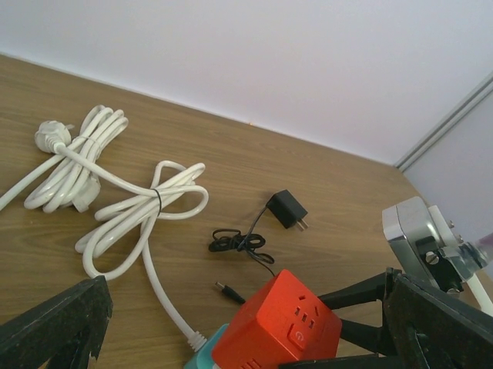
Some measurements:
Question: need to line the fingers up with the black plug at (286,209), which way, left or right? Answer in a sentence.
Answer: The side of the gripper that the black plug at (286,209) is on is the right.

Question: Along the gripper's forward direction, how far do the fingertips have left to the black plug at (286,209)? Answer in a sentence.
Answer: The axial distance from the jaws to the black plug at (286,209) is 11.8 inches.

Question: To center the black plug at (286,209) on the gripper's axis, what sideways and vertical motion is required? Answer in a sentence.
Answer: Aligning the claw with the black plug at (286,209) in the tool frame takes 2.3 inches right and 5.4 inches down.

